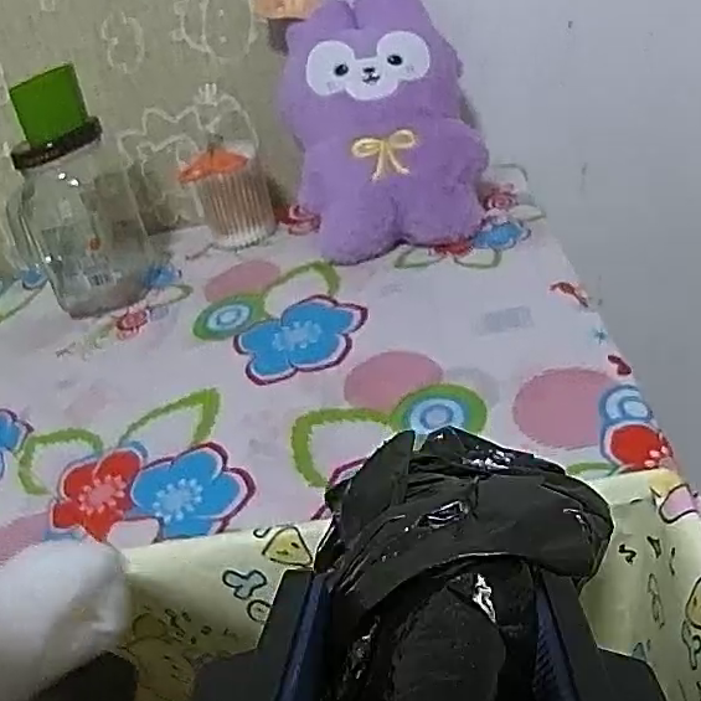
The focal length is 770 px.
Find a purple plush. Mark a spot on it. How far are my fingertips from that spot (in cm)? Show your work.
Where the fingertips would meet: pixel (429, 612), depth ≈ 12.9 cm
Purple plush: pixel (370, 102), depth ≈ 50.3 cm
Forward = object depth - fingertip depth = 50.3 - 12.9 = 37.4 cm
Right of the fingertips ≈ -3.8 cm
Down from the fingertips ≈ -24.4 cm
Distance = √(forward² + right² + down²) = √(37.4² + (-3.8)² + (-24.4)²) = 44.8 cm
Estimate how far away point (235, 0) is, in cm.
54.9
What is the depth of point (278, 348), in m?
0.459
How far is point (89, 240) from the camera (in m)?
0.512
